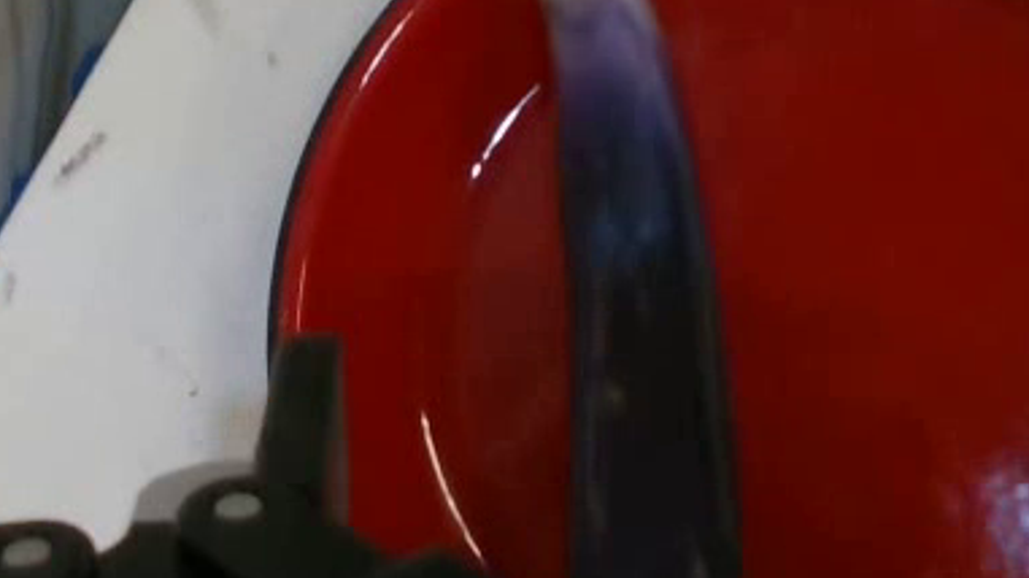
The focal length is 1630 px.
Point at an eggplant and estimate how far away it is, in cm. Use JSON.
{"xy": [652, 411], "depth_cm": 34.9}
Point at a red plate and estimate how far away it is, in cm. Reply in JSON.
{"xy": [965, 39], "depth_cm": 37.6}
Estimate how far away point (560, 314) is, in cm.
38.5
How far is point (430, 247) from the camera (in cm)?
39.4
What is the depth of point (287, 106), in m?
0.421
